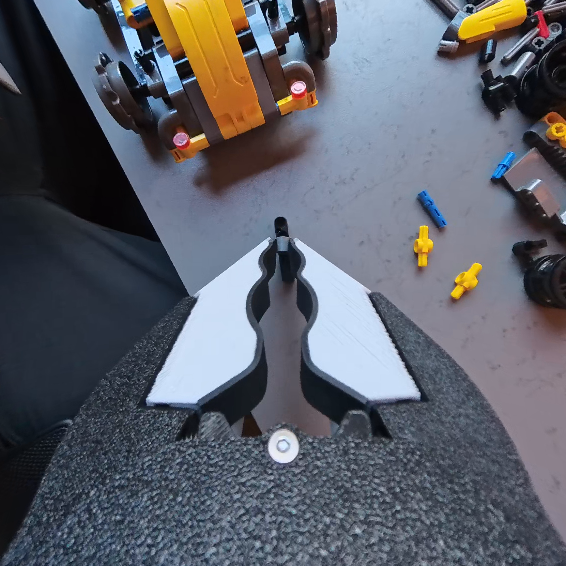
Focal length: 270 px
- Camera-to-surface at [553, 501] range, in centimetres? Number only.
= 15.7
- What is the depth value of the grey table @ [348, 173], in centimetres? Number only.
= 16.2
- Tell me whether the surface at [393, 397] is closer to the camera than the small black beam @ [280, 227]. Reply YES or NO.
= YES
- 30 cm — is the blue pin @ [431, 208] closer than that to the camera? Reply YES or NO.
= YES
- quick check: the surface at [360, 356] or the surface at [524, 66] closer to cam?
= surface at [360, 356]
